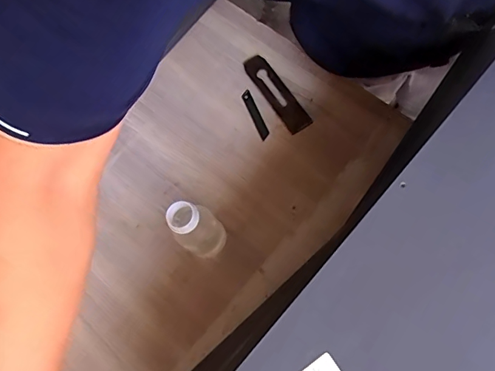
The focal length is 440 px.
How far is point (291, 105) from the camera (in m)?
0.76
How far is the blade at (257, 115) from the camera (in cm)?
75.9
